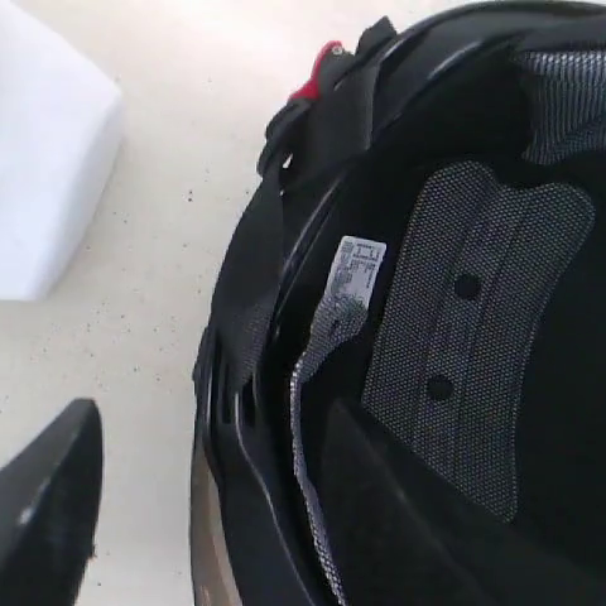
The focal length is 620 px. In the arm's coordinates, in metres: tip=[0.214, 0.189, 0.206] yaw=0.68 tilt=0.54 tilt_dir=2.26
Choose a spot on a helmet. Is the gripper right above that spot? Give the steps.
Helmet: at (475, 292)
Going straight down, the gripper lands at: (214, 419)
Gap right in the image ≈ 0.127 m
Gap up in the image ≈ 0.060 m
Image right, in the arm's axes = (cos(yaw), sin(yaw)) = (cos(0.68), sin(0.68)) = (0.778, 0.629)
Image up, in the arm's axes = (-sin(yaw), cos(yaw)) = (-0.629, 0.778)
Move = gap right × image right + gap up × image up = 0.127 × (0.778, 0.629) + 0.060 × (-0.629, 0.778) = (0.061, 0.127) m
Goal = tip + move = (0.214, 0.189) + (0.061, 0.127) = (0.275, 0.316) m
Length of the move = √(0.061² + 0.127²) = 0.141 m
Lined up (within 0.02 m)? 0.141 ≥ 0.02, so no
